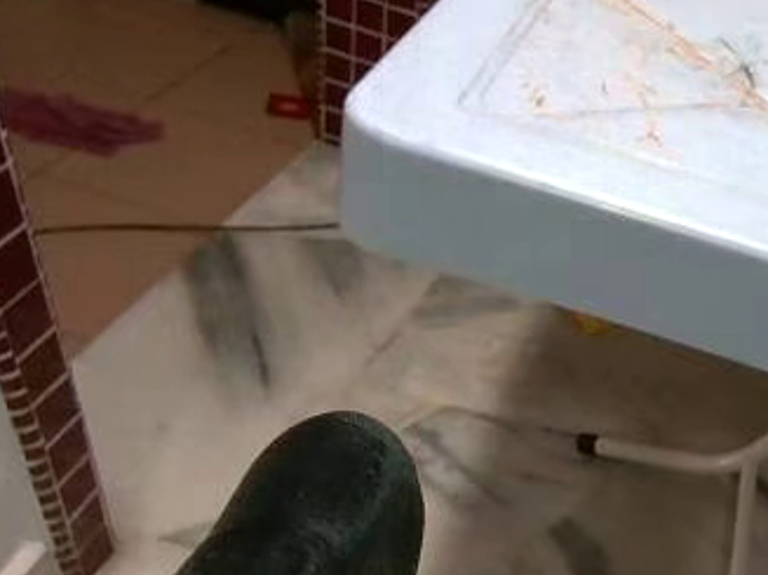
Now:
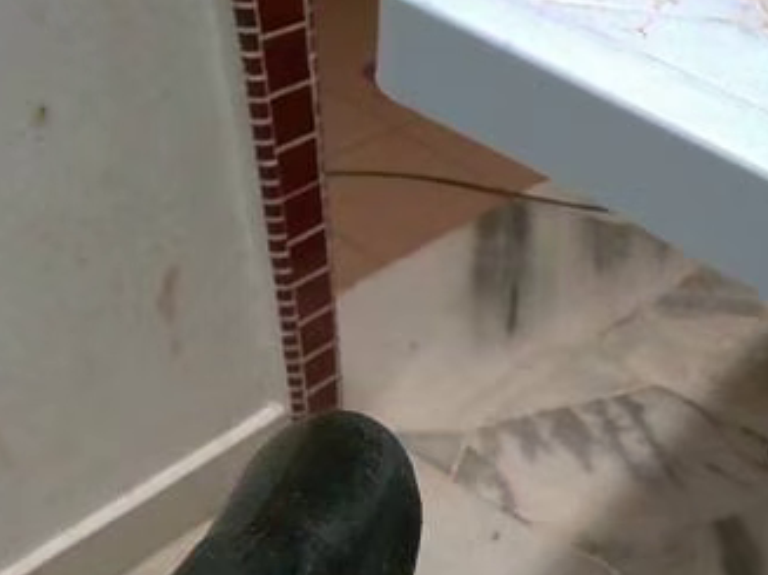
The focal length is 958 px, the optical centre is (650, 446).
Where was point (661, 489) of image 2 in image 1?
[486, 513]
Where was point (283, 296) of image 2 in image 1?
[21, 422]
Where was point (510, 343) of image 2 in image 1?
[271, 398]
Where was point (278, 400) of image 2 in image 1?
[35, 538]
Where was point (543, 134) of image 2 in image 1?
[603, 276]
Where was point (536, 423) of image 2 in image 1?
hidden
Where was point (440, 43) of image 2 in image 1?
[460, 192]
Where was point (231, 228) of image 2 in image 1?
out of view
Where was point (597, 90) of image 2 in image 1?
[674, 225]
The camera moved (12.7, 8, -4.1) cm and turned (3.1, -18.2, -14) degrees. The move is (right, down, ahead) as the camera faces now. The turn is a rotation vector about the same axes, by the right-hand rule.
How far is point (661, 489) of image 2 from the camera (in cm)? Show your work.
Same point in image 1: (486, 513)
Lens distortion: small
With the camera's turn undone = (486, 513) rotated by (-3.1, 18.2, 14) degrees = (772, 560)
Disparity in x = 772 - 661 = 111 px
Pixels from centre = 772 - 650 = 122 px
Depth = (focal length * move right - pixels from centre * move ahead) / disparity = (958 * 12.7 - 122 * (-4.1)) / 111 = (12166.6 - (-500.2)) / 111 = 12666.8 / 111 = 114.1 cm
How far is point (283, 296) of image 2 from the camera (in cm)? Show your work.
Same point in image 1: (21, 422)
Lens distortion: small
With the camera's turn undone = (21, 422) rotated by (-3.1, 18.2, 14) degrees = (405, 377)
Disparity in x = 405 - 283 = 122 px
Pixels from centre = 405 - 650 = -245 px
Depth = (focal length * move right - pixels from centre * move ahead) / disparity = (958 * 12.7 - (-245) * (-4.1)) / 122 = (12166.6 - 1004.5) / 122 = 11162.1 / 122 = 91.5 cm
